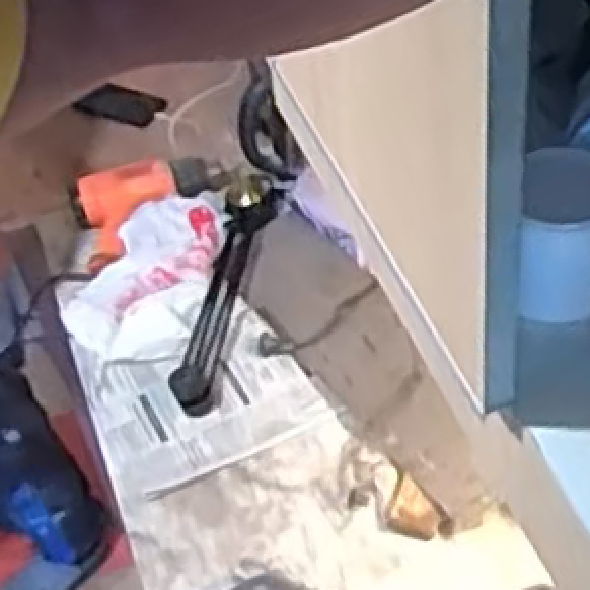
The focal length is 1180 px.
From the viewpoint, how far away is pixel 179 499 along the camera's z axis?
60.48 inches

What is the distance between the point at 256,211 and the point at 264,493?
0.496 metres

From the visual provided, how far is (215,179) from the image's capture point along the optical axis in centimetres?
196.2

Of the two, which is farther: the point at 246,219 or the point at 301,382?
the point at 246,219

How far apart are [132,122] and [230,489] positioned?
2.643 feet

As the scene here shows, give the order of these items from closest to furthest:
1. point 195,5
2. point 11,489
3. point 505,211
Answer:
point 195,5 → point 505,211 → point 11,489

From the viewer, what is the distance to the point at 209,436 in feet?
5.260

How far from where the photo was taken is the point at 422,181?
57.68 inches

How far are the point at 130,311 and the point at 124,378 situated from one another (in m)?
0.095

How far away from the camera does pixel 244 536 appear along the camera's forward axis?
149.9cm

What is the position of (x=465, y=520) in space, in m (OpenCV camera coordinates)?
(0.208, 0.275, 1.426)

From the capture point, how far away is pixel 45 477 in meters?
2.155

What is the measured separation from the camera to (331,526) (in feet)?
4.879

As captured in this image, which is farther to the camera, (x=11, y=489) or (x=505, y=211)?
(x=11, y=489)

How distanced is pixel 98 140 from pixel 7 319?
43.8 cm

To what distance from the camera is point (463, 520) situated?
1428 millimetres

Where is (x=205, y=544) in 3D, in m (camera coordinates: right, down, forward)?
(-0.112, 0.316, 1.494)

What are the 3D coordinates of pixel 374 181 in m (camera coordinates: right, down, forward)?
(0.099, -0.141, 1.479)

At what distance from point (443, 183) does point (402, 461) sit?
354 millimetres

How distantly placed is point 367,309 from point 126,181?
48.2 centimetres

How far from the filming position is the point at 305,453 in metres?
1.565

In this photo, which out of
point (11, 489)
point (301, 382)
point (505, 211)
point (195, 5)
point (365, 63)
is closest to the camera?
point (195, 5)

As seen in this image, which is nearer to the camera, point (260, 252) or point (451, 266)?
point (451, 266)
